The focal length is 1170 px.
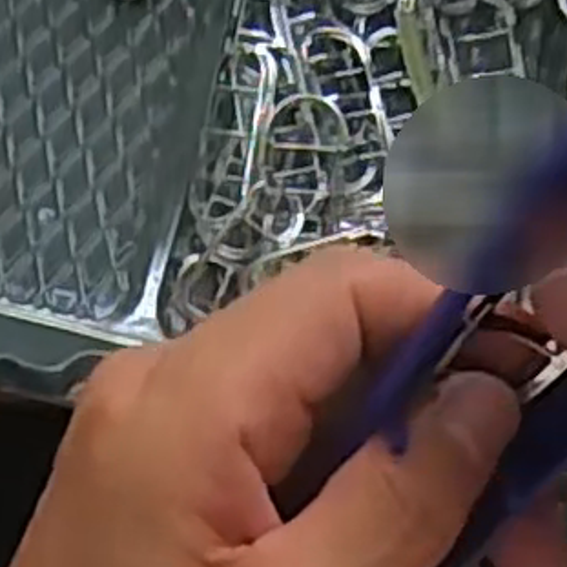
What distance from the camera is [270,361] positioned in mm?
208

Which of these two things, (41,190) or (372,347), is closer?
(372,347)

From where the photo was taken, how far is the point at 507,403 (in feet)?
0.727

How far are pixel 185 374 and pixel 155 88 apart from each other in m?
0.156

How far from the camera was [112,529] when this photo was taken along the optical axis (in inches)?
7.90

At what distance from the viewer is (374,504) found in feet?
0.676

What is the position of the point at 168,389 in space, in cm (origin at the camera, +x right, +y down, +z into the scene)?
(-2.0, 1.8, 20.4)

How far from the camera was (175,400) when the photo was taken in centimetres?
20.3

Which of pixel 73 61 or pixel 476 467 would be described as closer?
pixel 476 467

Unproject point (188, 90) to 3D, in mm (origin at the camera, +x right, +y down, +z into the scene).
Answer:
(-28, -57, 343)

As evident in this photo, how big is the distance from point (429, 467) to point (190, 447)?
0.141ft

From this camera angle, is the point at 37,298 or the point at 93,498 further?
the point at 37,298

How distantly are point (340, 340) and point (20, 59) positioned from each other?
0.554ft

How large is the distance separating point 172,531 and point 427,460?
47 mm

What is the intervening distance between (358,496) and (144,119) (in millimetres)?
166

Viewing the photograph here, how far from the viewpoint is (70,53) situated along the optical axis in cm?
34.0

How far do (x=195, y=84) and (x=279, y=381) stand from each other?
0.157 metres

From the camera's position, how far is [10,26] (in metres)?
0.337

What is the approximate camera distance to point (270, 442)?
211mm

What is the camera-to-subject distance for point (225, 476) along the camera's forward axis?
0.666 feet

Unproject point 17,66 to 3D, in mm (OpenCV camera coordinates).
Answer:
(-78, -64, 336)
